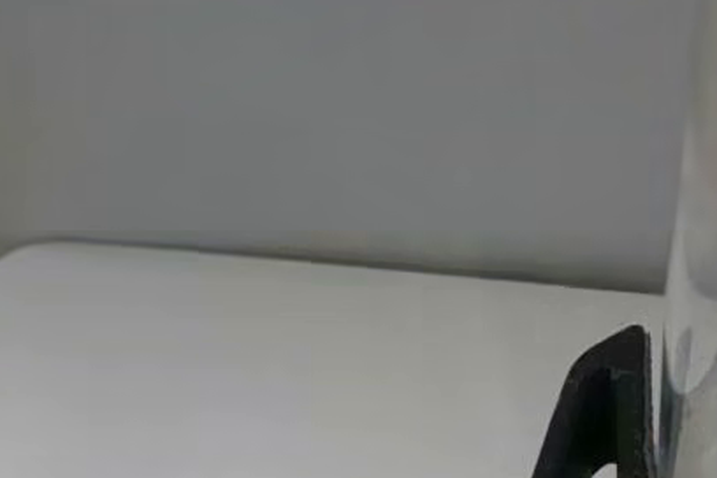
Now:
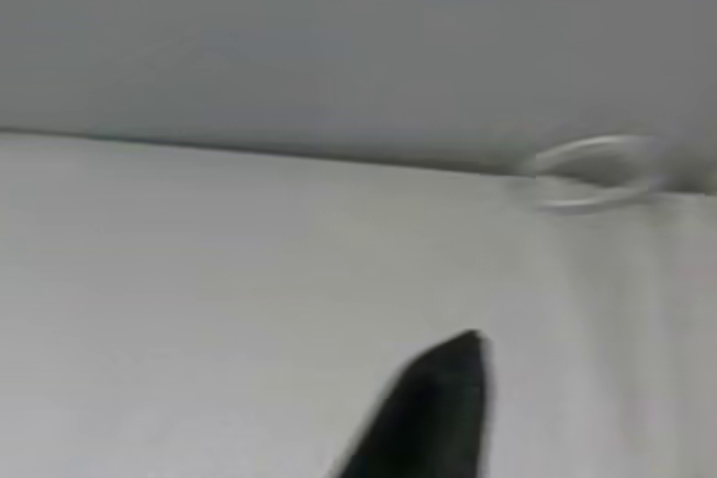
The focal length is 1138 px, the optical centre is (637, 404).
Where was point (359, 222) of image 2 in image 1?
[378, 320]
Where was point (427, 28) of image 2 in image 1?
[439, 166]
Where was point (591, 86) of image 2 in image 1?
[572, 211]
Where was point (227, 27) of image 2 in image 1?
[272, 163]
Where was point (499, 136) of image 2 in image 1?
[496, 249]
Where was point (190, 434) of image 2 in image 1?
out of view
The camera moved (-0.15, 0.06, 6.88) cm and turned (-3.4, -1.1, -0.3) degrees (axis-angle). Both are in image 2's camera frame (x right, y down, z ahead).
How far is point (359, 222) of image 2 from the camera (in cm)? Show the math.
In image 1: (378, 320)
Lens distortion: small
Without the rotation = (378, 320) rotated by (3.4, 1.1, 0.3) degrees = (400, 251)
Parallax in x = 400 - 359 = 41 px
Pixels from centre = 400 - 637 = -237 px
Depth = (focal length * move right - pixels from centre * move ahead) / parallax = (1138 * (-0.15) - (-237) * 6.88) / 41 = (-170.7 - (-1630.56)) / 41 = 1459.86 / 41 = 35.6 cm
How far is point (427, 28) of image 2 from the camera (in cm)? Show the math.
In image 1: (439, 166)
Lens distortion: small
Without the rotation = (439, 166) rotated by (3.4, 1.1, 0.3) degrees = (460, 94)
Parallax in y = 94 - 28 = 66 px
Pixels from centre = 94 - 404 = -310 px
Depth = (focal length * move down - pixels from centre * move ahead) / parallax = (1138 * 0.06 - (-310) * 6.88) / 66 = (68.28 - (-2132.8)) / 66 = 2201.08 / 66 = 33.3 cm
